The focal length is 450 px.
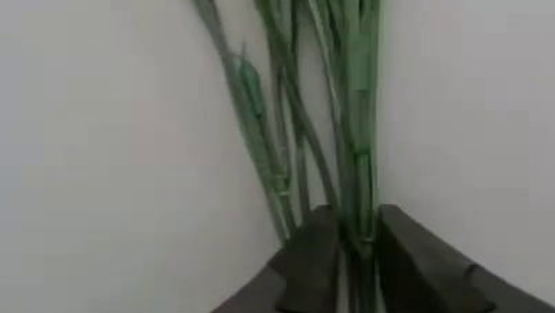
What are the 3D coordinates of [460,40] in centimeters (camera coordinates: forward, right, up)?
(10.9, 4.7, 3.0)

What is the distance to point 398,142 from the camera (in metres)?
0.108

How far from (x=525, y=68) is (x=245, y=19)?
0.072 meters

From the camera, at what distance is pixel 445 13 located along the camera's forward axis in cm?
11.0

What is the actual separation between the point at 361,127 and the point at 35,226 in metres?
0.085

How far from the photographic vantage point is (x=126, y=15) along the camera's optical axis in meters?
0.119

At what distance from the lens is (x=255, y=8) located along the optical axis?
11.3 cm

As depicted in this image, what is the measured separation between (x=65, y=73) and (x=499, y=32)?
0.112m

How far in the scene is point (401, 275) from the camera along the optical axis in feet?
0.264

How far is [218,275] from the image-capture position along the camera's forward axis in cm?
11.0

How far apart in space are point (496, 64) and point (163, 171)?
8.8cm

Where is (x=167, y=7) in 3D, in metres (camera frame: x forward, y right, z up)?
(0.118, -0.028, 0.039)

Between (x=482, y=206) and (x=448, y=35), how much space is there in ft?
0.144

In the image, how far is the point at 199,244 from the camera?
111 millimetres

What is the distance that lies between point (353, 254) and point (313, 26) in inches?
2.20

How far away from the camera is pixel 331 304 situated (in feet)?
0.249

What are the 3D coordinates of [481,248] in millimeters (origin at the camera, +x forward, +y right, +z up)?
(104, 49, -22)

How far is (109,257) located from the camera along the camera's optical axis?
113 mm
